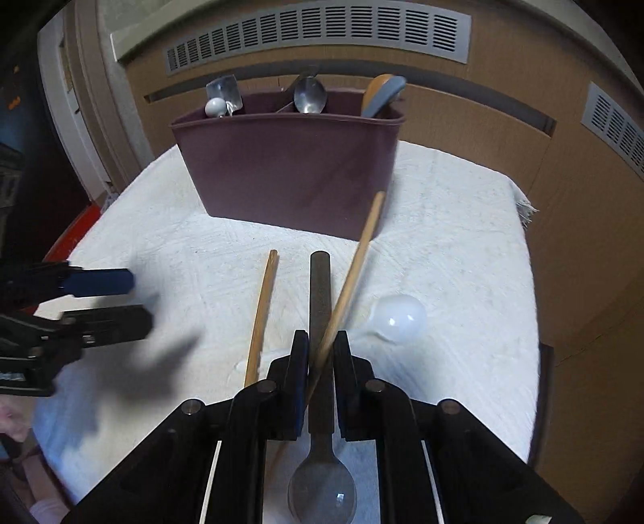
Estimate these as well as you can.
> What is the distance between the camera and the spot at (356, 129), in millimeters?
It's roughly 126 mm from the lens.
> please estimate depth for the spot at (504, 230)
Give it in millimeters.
It's about 206 mm away.
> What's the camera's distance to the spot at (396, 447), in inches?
2.0 in or so.
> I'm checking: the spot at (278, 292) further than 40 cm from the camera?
no
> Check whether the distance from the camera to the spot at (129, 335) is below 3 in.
no
